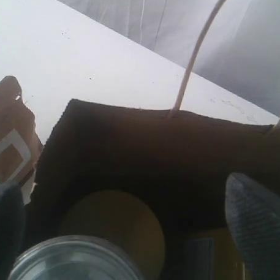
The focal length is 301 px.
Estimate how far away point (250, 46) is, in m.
0.572
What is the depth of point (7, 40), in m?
0.615
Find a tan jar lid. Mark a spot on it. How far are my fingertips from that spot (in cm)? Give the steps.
Where the fingertips would meet: at (123, 204), depth ≈ 12.0 cm
Tan jar lid: at (114, 225), depth ≈ 25.8 cm
Forward = object depth − fingertip depth = 25.8 − 12.0 = 13.8 cm
Right of the fingertips ≈ -0.6 cm
Down from the fingertips ≈ 5.6 cm
Distance = √(forward² + right² + down²) = √(13.8² + (-0.6)² + 5.6²) = 14.9 cm
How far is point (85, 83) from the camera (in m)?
0.562
